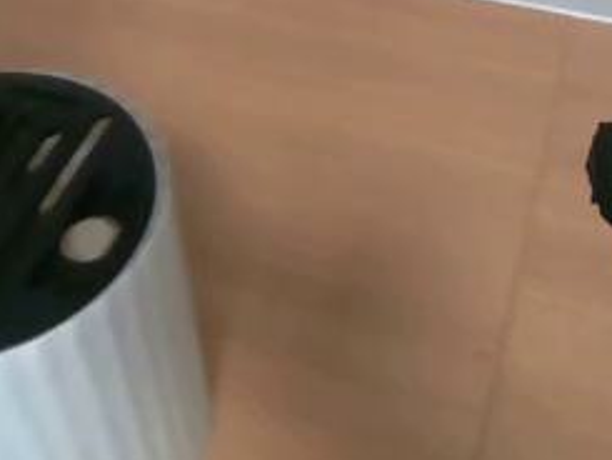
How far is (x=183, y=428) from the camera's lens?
1.232ft

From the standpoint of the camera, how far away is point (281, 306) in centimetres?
50.3

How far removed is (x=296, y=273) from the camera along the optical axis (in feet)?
1.707

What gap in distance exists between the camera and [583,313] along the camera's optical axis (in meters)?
0.501

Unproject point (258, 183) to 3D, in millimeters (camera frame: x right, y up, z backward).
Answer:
(-34, 33, -572)

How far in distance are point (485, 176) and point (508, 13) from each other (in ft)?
0.559

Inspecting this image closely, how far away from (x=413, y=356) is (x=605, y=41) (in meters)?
0.324

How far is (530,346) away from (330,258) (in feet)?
0.424

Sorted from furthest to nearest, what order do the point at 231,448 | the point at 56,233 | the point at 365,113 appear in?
the point at 365,113 → the point at 231,448 → the point at 56,233

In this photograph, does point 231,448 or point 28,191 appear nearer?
point 28,191

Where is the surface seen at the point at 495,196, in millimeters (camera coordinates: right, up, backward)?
(127, 24, -564)

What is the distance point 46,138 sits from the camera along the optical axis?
0.309 metres

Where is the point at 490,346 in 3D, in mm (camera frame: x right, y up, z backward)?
(105, -66, -486)

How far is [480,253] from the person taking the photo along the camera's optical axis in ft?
1.742

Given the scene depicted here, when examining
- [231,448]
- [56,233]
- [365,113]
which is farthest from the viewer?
[365,113]

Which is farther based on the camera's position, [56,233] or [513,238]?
[513,238]

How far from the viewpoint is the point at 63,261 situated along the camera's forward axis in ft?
0.900

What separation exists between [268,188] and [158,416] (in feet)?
0.851

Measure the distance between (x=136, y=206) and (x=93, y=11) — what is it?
478 mm

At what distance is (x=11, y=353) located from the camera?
0.246 meters

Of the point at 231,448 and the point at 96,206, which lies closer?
the point at 96,206

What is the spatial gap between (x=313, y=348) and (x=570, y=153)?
0.241 metres

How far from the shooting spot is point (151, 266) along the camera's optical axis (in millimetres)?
288
